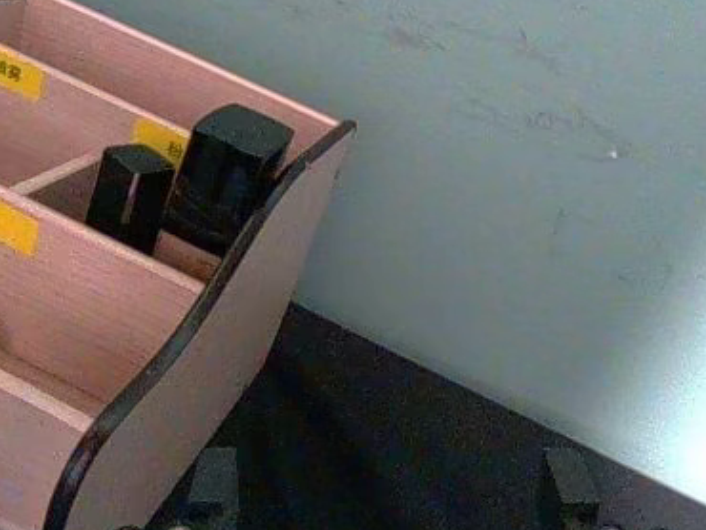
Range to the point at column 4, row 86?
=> 298 mm
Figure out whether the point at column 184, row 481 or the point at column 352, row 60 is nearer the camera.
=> The point at column 184, row 481
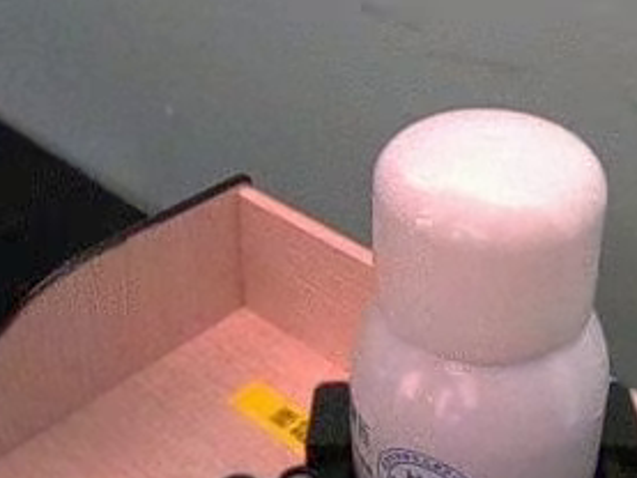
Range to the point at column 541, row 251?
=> 115 mm
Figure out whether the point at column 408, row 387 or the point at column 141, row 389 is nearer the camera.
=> The point at column 408, row 387
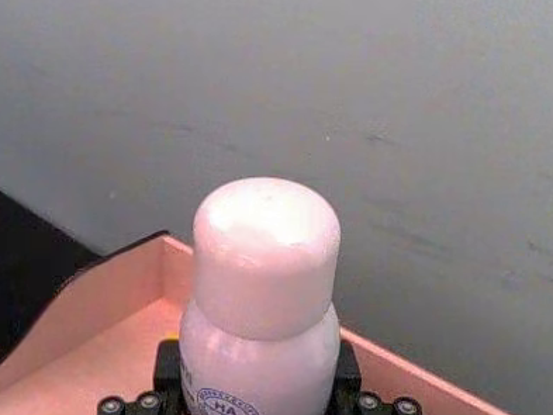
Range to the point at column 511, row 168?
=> 322 mm
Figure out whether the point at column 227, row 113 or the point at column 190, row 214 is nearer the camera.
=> The point at column 227, row 113
